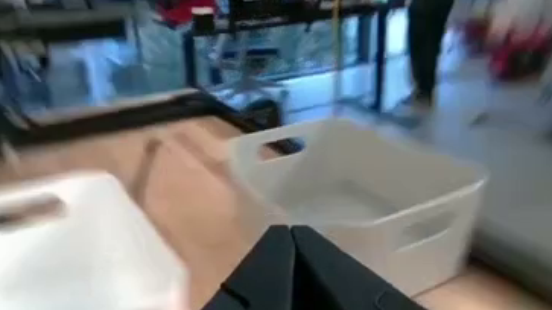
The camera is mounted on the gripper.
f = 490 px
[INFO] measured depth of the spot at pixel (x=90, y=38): 1.038 meters
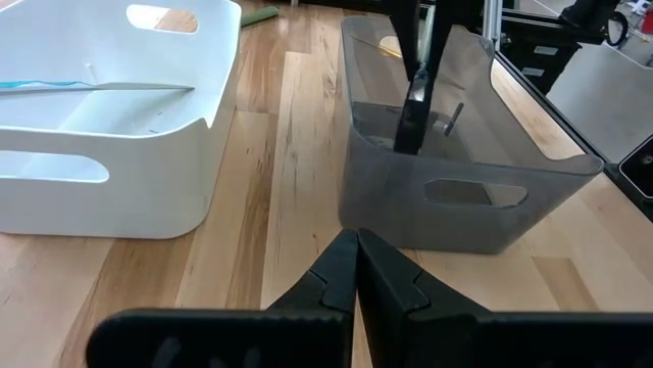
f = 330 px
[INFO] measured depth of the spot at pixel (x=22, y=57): 0.218 meters
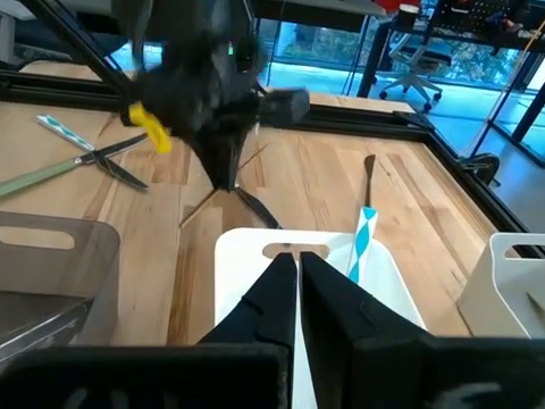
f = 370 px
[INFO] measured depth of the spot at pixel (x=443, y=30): 2.020 meters
